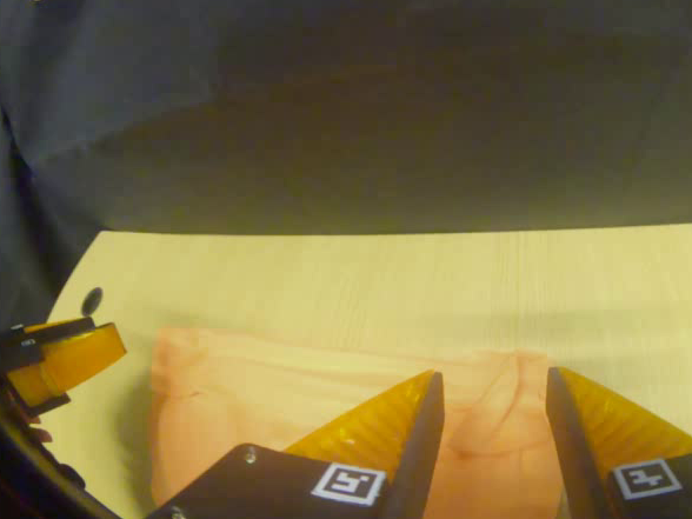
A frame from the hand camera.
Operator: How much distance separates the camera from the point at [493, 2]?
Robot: 6.1 inches
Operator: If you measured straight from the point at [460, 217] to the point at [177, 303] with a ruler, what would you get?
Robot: 13.9 inches
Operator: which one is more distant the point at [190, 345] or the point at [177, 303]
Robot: the point at [177, 303]
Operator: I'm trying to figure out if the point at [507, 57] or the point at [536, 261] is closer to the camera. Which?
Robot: the point at [507, 57]
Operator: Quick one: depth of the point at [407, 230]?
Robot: 14.5 inches
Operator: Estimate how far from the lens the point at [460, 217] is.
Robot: 12.9 inches
